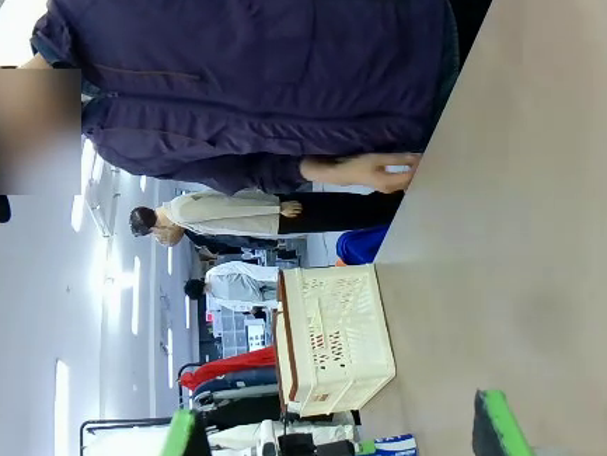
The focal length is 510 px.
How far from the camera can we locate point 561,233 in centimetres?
43.3

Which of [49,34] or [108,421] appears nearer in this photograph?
[49,34]

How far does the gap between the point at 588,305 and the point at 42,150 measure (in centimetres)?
67.4

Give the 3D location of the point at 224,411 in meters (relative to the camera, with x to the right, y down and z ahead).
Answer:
(-0.371, 0.832, 2.186)

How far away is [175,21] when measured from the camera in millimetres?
672

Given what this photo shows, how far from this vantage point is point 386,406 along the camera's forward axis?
1.03m

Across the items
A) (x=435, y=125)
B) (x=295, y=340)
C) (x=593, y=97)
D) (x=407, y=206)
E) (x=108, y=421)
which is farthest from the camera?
(x=108, y=421)

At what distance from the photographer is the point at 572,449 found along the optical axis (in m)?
0.41

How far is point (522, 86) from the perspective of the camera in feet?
1.57

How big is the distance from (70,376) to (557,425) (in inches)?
165.22

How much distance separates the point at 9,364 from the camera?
263.6cm

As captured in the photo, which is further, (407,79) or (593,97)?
(407,79)

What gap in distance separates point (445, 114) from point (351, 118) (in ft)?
0.51

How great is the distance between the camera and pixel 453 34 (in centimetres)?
72.2

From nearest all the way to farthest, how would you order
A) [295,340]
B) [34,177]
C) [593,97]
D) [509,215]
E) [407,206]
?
[593,97], [509,215], [34,177], [407,206], [295,340]

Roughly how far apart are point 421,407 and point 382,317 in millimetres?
230

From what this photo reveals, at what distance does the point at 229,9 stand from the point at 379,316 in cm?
65.2

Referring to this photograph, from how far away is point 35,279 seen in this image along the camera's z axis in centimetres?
327.5

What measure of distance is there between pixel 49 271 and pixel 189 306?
3.30m

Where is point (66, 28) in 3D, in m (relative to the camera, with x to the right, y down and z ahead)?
(-0.363, -0.302, 0.668)

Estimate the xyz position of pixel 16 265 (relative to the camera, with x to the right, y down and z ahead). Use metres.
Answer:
(-1.891, 0.222, 2.938)

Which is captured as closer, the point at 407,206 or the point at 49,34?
the point at 49,34

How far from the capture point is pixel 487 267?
1.914 ft
